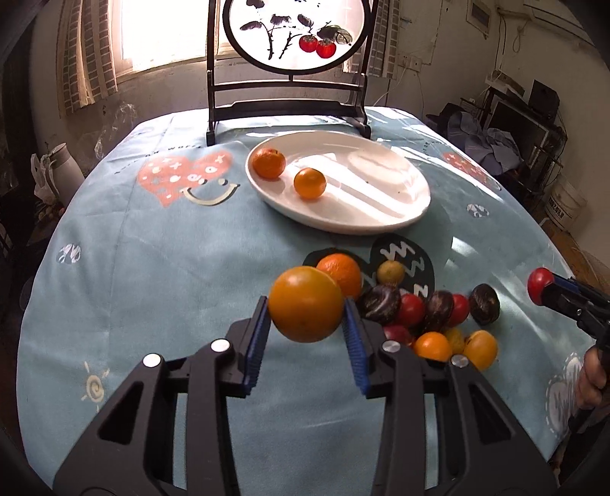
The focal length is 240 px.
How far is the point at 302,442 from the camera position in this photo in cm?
11.7

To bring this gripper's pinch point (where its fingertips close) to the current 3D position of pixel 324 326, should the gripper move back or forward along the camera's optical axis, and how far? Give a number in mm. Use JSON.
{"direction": "back", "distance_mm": 27}

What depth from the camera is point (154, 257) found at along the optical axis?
20.5 cm

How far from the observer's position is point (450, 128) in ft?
3.122

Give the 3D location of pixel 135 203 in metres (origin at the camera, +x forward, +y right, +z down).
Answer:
(0.249, -0.225, -0.051)

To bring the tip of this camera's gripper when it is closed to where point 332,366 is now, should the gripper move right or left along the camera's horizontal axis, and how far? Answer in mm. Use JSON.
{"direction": "right", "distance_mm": 21}

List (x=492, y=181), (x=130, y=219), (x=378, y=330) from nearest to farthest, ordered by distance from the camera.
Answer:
(x=378, y=330), (x=130, y=219), (x=492, y=181)

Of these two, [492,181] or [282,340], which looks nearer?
[282,340]

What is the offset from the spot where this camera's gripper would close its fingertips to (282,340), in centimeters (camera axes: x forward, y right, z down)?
(4.2, -1.8, 4.3)

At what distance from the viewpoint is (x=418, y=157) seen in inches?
16.58

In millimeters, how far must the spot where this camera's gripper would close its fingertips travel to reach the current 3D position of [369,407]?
101

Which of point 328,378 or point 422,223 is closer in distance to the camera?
point 328,378

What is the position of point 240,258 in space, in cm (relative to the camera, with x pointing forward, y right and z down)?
(22.2, -6.3, 1.6)

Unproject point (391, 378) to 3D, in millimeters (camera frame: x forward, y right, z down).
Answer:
(65, 29, 45)

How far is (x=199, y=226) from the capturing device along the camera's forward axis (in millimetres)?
243

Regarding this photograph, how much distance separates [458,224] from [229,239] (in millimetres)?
311

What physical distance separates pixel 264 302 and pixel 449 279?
215mm

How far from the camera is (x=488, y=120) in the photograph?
1066 mm

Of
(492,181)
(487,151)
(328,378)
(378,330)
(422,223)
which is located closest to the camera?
(378,330)

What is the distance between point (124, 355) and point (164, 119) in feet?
2.026

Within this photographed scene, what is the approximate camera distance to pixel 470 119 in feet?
2.963

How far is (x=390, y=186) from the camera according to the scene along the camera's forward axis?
0.332 meters

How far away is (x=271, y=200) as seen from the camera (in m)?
0.234

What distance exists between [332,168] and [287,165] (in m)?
0.069

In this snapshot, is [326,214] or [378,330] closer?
[378,330]

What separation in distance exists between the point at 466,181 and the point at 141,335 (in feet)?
1.798

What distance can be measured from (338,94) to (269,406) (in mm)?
1257
